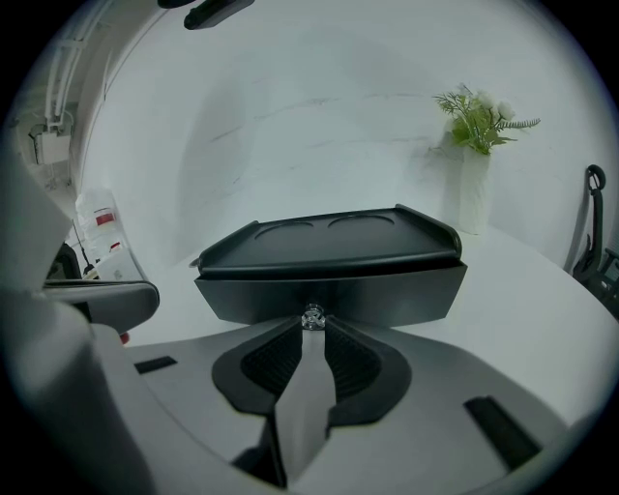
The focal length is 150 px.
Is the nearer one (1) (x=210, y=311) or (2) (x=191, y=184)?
(1) (x=210, y=311)

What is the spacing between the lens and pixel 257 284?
0.382 feet

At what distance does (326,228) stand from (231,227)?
13.48 inches

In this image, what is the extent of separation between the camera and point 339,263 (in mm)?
111

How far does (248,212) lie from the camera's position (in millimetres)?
365

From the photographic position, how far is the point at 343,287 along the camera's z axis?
10.8 cm

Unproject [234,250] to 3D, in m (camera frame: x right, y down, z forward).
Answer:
(-0.085, 0.004, 0.151)

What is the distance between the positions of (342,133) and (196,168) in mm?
404

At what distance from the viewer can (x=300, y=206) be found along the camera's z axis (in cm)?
33.8

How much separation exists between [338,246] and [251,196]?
305mm

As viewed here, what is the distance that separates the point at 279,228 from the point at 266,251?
0.060m

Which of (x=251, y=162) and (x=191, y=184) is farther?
(x=191, y=184)

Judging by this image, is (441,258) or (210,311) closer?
(441,258)

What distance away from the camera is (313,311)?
11.1 cm

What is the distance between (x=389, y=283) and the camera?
10.3 centimetres

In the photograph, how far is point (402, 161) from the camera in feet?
0.845

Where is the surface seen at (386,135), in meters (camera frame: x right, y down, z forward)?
(0.157, -0.232, 0.242)

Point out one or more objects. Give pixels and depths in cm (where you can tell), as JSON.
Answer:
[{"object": "small silver knob", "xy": [312, 316], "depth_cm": 10.9}, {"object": "green plant", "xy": [475, 131]}]
